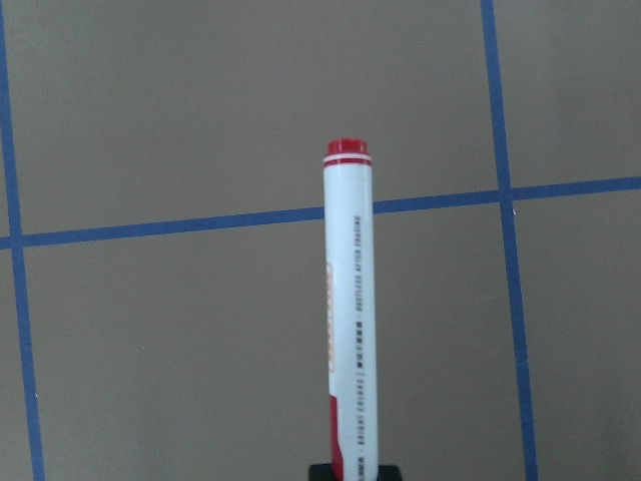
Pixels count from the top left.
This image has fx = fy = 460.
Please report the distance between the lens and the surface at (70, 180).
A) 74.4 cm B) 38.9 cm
B
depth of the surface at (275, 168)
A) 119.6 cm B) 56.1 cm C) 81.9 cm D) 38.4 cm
D
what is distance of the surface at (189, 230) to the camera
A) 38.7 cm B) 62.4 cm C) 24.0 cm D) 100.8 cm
A
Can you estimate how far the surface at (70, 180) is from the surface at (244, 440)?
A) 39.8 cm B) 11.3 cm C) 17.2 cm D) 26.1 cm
D
